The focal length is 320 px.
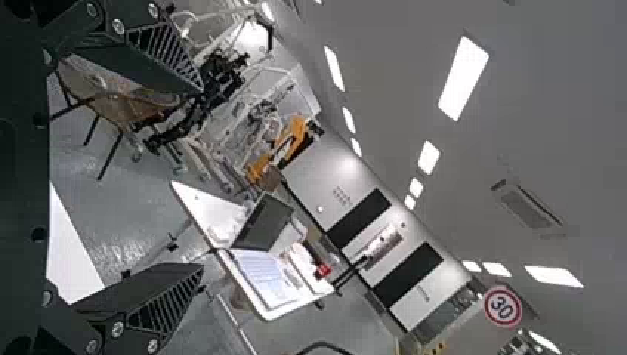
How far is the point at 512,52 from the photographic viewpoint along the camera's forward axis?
2278 millimetres

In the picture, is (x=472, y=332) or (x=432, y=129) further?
(x=472, y=332)

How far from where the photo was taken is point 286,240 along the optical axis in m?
1.483

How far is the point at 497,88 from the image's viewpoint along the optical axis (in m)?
2.693

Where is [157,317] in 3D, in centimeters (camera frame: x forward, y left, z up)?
(12.9, 6.5, -5.7)

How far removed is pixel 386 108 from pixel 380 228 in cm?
486.1

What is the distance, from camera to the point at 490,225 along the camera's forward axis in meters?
5.154

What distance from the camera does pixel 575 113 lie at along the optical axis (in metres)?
2.206

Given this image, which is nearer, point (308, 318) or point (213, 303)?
point (213, 303)

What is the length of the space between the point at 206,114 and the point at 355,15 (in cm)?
212.7

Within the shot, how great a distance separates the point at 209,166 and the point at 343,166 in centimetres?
539.9

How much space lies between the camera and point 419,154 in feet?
18.210

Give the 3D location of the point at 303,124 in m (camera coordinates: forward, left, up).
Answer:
(6.642, 0.302, 1.053)

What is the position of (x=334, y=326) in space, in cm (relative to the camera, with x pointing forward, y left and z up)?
(443.9, -22.7, -208.5)

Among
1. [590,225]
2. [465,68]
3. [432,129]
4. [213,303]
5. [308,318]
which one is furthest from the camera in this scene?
[432,129]

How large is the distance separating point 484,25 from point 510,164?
166.5 centimetres

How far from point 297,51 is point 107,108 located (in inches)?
232.02

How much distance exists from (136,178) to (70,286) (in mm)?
2524

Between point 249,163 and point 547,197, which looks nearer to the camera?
point 547,197

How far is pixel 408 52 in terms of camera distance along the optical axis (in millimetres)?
3451

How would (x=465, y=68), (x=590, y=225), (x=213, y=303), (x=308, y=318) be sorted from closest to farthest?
(x=213, y=303) → (x=465, y=68) → (x=590, y=225) → (x=308, y=318)

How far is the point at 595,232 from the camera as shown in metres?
3.011

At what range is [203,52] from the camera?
395.7 cm
